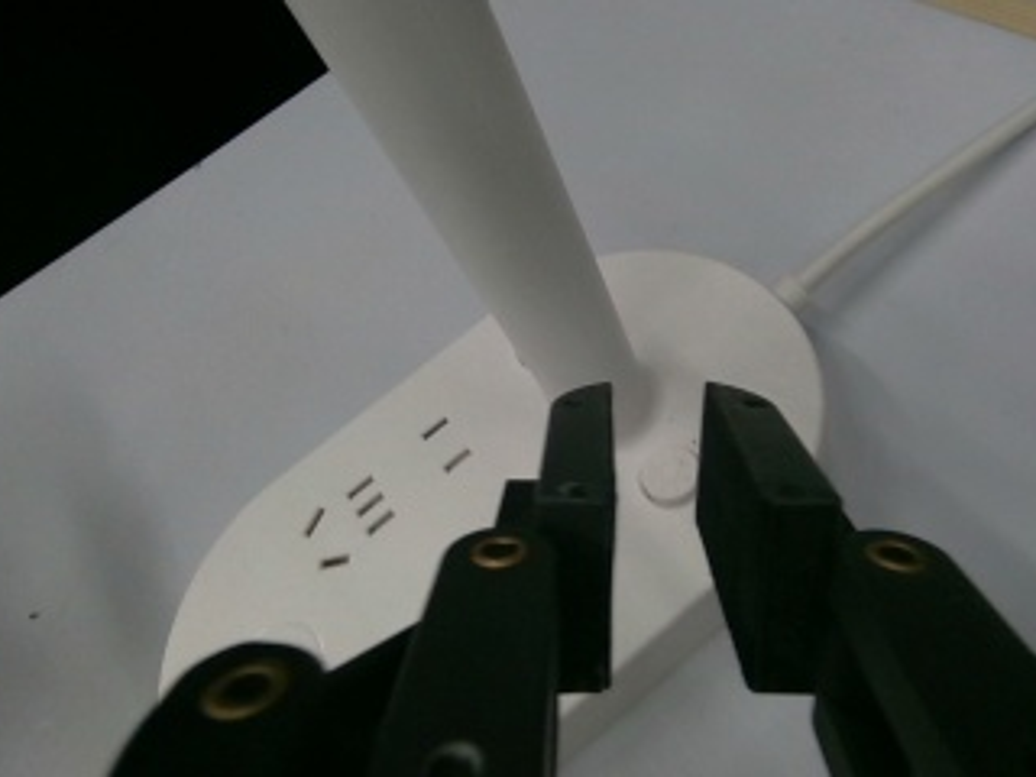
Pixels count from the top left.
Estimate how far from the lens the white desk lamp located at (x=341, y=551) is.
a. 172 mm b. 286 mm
a
